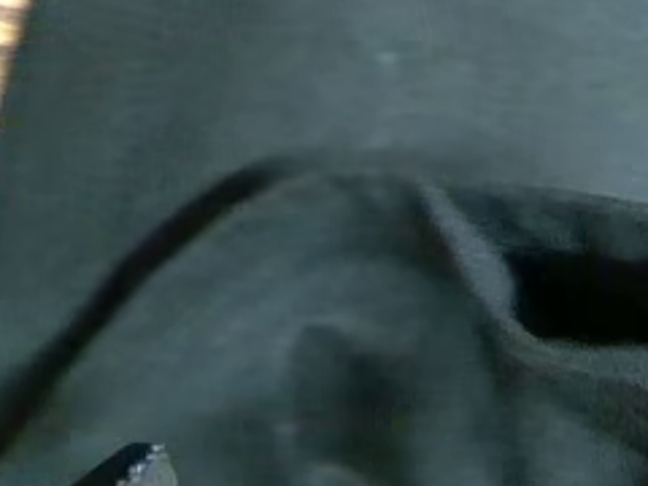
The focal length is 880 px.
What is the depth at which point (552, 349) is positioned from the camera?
6.16 inches

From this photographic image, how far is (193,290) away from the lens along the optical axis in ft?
0.493

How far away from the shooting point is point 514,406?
0.515ft

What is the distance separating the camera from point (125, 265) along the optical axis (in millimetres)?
149

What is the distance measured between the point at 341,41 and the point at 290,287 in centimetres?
4.3

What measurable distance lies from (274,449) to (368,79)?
0.215ft

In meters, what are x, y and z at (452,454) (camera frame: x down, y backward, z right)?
(0.037, -0.157, 0.023)

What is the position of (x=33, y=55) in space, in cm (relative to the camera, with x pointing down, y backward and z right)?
(-3.0, -14.3, -4.6)

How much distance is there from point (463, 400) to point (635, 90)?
64mm

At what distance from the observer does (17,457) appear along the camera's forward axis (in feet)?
0.496

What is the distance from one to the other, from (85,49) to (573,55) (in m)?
0.084

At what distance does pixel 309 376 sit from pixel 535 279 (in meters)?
0.043

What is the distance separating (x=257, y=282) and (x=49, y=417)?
4.0 cm

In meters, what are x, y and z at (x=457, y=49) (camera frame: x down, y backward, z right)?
(-0.034, -0.150, 0.024)

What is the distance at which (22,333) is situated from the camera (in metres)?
0.149

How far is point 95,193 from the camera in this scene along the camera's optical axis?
14.7 centimetres

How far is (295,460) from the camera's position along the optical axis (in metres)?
0.155

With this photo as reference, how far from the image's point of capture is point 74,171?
0.480 ft
